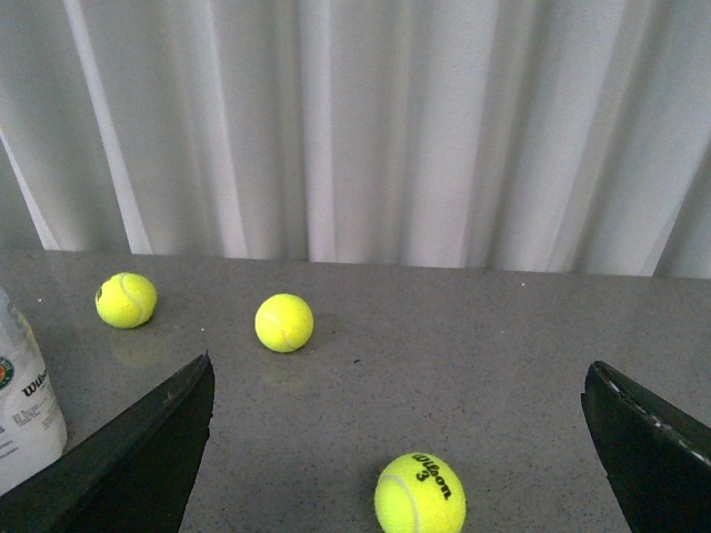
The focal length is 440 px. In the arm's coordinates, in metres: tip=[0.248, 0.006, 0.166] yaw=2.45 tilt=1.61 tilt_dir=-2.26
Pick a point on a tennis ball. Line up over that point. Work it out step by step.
Tennis ball: pixel (420, 499)
Where the gripper would land: below the image
Error right in the image ≈ 0.032 m
Error up in the image ≈ 0.118 m
Image right, in the arm's axes = (cos(yaw), sin(yaw)) = (cos(2.45), sin(2.45)) = (-0.770, 0.638)
Image up, in the arm's axes = (-sin(yaw), cos(yaw)) = (-0.638, -0.770)
Move = error right × image right + error up × image up = 0.032 × (-0.770, 0.638) + 0.118 × (-0.638, -0.770) = (-0.100, -0.070) m
Target = tip + move = (0.248, 0.006) + (-0.100, -0.070) = (0.148, -0.064) m
Distance to move = √((-0.100)² + (-0.070)²) = 0.122 m
Lined up to begin with (within 0.02 m)? 0.122 ≥ 0.02, so no
